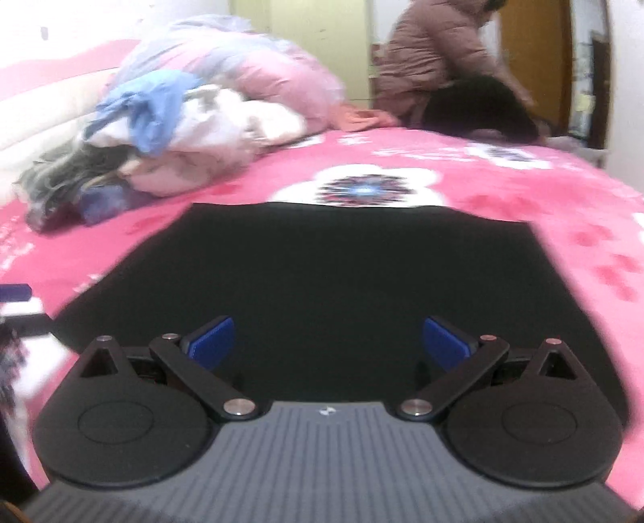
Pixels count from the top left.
- How far off is pixel (262,214) from whoever took this picture? No need to be exact.
- 37 cm
- Distance of pixel (209,67) from the lens? No need to be exact.
- 65 cm
- Measure pixel (352,85) to pixel (209,67), straight line. No need to be exact.
- 139 cm
- In this picture, how far from the camera is pixel (513,97)? No need to be exact.
- 65 cm
- Could you figure out which of pixel (97,193) and pixel (352,85) is farther away?
- pixel (352,85)
